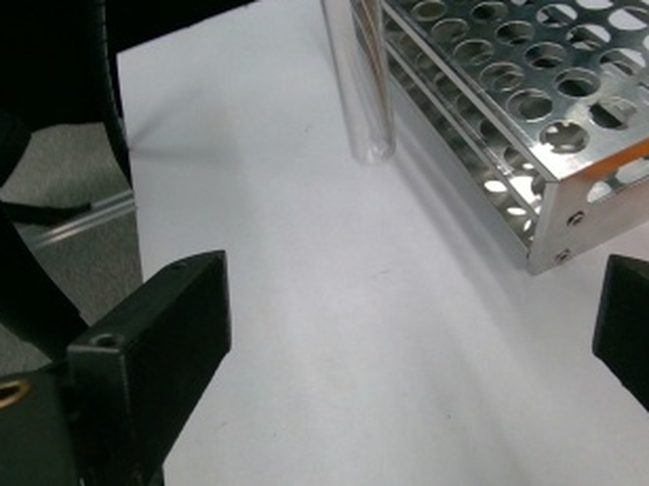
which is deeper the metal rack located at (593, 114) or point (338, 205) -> point (338, 205)
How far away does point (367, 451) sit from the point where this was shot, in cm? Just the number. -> 20.1
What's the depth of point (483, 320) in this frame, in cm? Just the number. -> 21.8
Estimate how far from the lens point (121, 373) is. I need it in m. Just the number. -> 0.066
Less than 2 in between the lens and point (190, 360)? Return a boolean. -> false
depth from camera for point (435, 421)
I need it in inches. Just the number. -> 7.8
